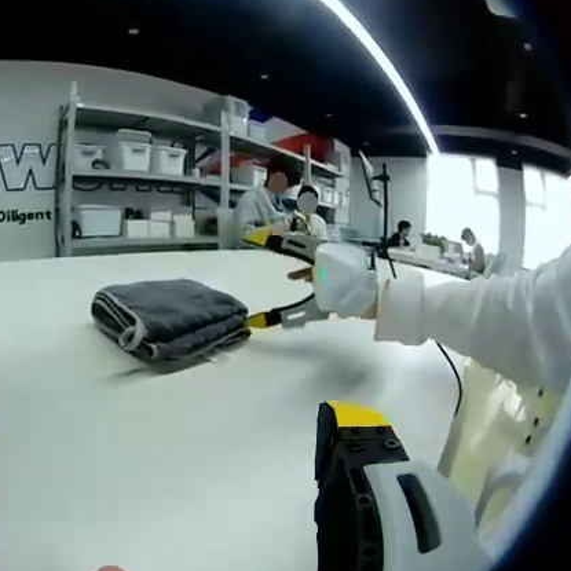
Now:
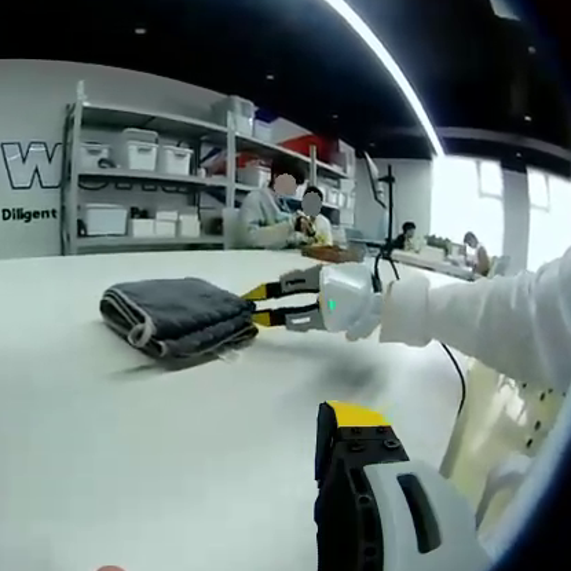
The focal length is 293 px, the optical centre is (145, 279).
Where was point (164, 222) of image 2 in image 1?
[158, 222]
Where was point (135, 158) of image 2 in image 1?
[129, 159]
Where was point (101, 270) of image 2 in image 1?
[95, 271]
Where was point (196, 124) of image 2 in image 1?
[190, 124]
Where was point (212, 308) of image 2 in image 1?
[203, 310]
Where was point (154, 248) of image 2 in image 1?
[149, 248]
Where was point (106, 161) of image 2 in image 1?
[100, 162]
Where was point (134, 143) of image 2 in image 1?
[127, 144]
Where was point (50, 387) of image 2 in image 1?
[42, 391]
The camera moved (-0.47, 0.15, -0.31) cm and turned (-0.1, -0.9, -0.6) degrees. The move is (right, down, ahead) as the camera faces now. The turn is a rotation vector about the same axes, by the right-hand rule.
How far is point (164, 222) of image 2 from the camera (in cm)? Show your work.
Match in image 1: (158, 222)
Lens distortion: small
Without the rotation = (158, 222) rotated by (0.1, 0.9, 0.6) degrees = (163, 222)
Disparity in x = 163 − 164 = -1 px, too small to triangulate
Estimated depth ≈ 278.1 cm
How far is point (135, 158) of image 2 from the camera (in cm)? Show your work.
Match in image 1: (129, 159)
Lens distortion: too large to triangulate
Estimated depth ≈ 219.9 cm
